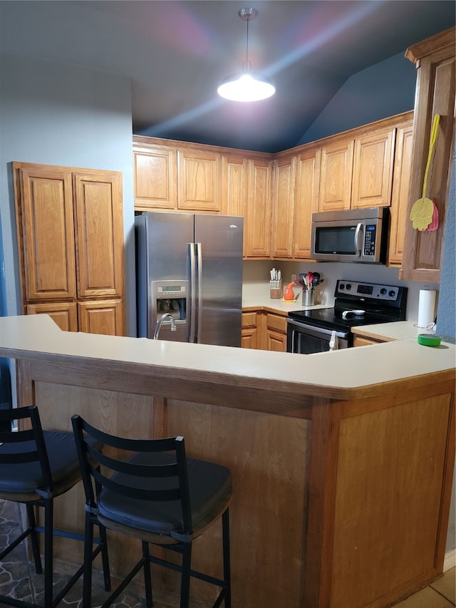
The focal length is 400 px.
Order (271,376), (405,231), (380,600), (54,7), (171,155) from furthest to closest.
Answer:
(171,155) > (54,7) > (405,231) > (380,600) > (271,376)

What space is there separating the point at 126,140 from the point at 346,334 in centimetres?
232

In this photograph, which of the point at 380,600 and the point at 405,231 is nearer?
the point at 380,600

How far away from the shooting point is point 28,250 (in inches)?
115

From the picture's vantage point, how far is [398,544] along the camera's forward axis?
1570 millimetres

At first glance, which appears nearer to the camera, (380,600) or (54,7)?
(380,600)

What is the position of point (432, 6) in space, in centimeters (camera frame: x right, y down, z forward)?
(127, -184, 247)

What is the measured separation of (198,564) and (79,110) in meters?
3.07

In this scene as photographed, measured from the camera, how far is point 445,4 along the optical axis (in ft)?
8.05

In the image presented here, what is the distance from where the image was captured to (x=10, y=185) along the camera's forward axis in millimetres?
2852

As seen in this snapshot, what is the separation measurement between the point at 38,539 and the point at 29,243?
6.38ft

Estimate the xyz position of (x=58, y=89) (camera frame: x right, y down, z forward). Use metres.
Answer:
(-1.25, -1.59, 2.95)

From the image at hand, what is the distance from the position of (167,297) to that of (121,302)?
377 millimetres

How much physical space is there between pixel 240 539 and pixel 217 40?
3129mm

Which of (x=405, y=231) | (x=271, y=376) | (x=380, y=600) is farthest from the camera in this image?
(x=405, y=231)

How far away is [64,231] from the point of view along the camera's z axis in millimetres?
3010

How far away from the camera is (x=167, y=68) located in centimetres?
318

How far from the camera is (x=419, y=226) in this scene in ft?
6.57

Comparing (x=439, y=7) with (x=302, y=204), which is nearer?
(x=439, y=7)

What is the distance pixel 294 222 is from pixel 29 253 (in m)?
2.39

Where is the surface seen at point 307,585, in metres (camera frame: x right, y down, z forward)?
(0.28, 0.99, 1.40)

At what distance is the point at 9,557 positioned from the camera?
6.14 feet

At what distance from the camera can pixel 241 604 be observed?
1.54 metres
